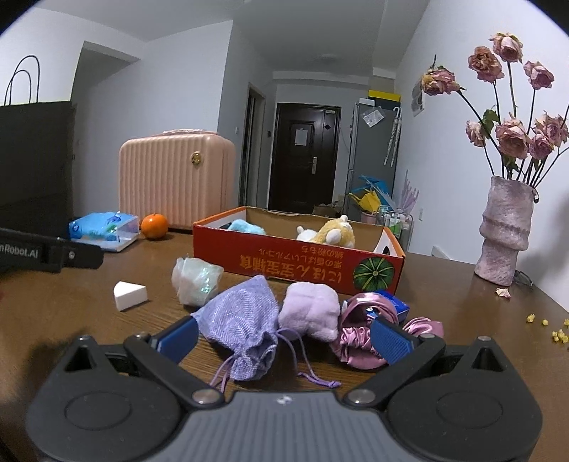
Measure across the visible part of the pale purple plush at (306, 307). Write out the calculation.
Physical size ≈ 5.0 cm
Opposite edges: (283, 300), (338, 317)
Size in pixels = √((338 - 283)² + (317 - 300)²) = 58 px
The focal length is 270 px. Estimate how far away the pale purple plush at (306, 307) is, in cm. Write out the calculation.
Depth = focal length · physical size / size in pixels = 270 · 5.0 / 58 = 23.3 cm
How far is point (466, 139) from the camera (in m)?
1.008
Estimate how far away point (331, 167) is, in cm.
454.6
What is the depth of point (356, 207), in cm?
290.3
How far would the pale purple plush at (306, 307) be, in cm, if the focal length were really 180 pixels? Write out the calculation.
Depth = focal length · physical size / size in pixels = 180 · 5.0 / 58 = 15.5 cm
